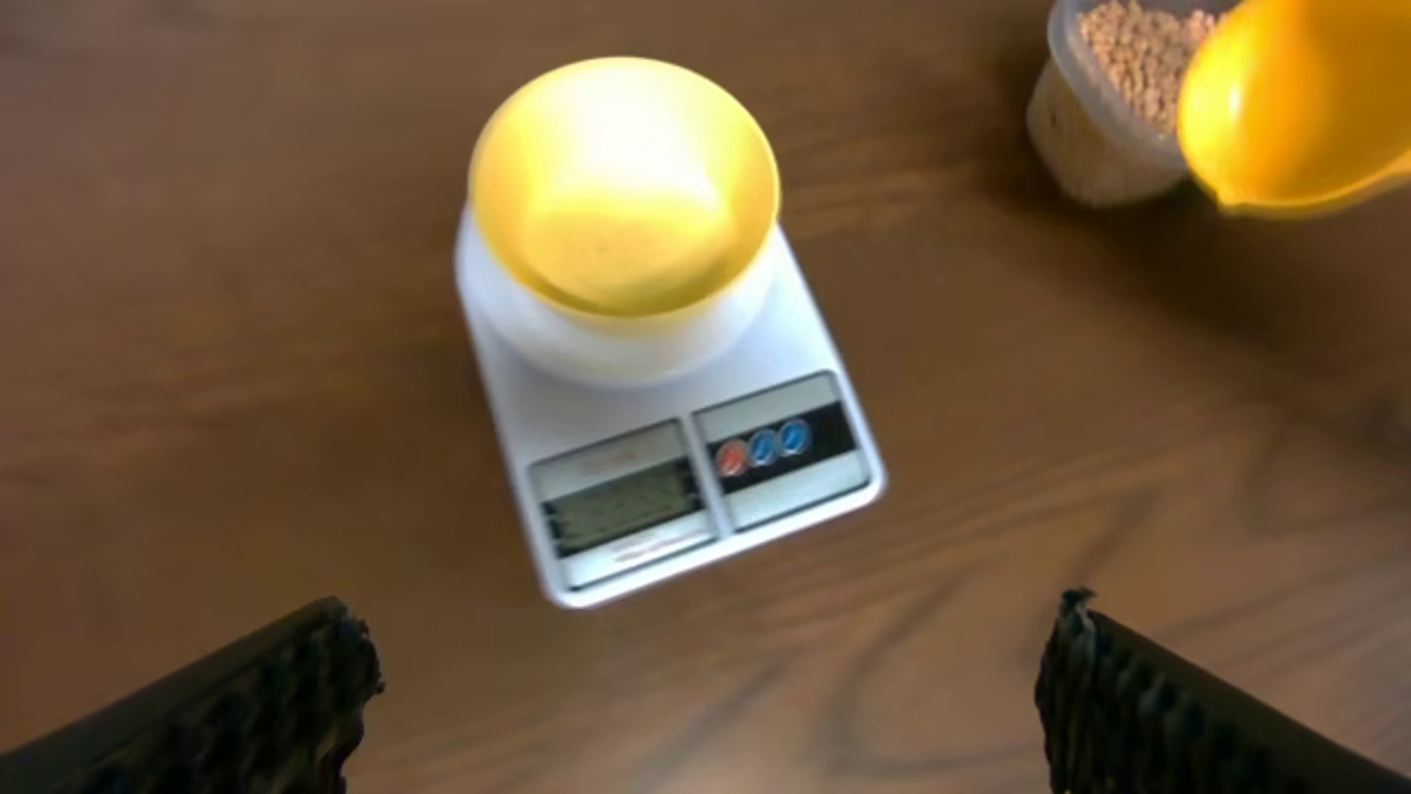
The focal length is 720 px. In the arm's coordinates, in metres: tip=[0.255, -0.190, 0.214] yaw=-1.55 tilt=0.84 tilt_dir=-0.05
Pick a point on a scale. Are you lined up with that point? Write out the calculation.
Scale: at (688, 444)
Going straight down, the gripper lands at: (663, 670)
Offset right in the picture ~ 0.008 m
Offset up in the picture ~ 0.092 m
Picture right, in the arm's axes = (cos(yaw), sin(yaw)) = (cos(-1.55), sin(-1.55)) = (0.021, -1.000)
Picture up, in the arm's axes = (-sin(yaw), cos(yaw)) = (1.000, 0.021)
Move = offset right * picture right + offset up * picture up = 0.008 * (0.021, -1.000) + 0.092 * (1.000, 0.021) = (0.092, -0.006) m
New position = tip + move = (0.255, -0.190) + (0.092, -0.006) = (0.347, -0.196) m
Distance to move = sqrt(0.092**2 + (-0.006)**2) = 0.092 m
Lined up (within 0.02 m)? 0.092 >= 0.02, so no
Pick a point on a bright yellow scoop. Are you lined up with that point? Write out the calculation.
Bright yellow scoop: at (1295, 91)
Going straight down, the gripper lands at: (663, 670)
Offset right in the picture ~ 0.182 m
Offset up in the picture ~ 0.164 m
Picture right, in the arm's axes = (cos(yaw), sin(yaw)) = (cos(-1.55), sin(-1.55)) = (0.021, -1.000)
Picture up, in the arm's axes = (-sin(yaw), cos(yaw)) = (1.000, 0.021)
Move = offset right * picture right + offset up * picture up = 0.182 * (0.021, -1.000) + 0.164 * (1.000, 0.021) = (0.168, -0.179) m
New position = tip + move = (0.255, -0.190) + (0.168, -0.179) = (0.423, -0.369) m
Distance to move = sqrt(0.168**2 + (-0.179)**2) = 0.245 m
Lined up (within 0.02 m)? 0.245 >= 0.02, so no
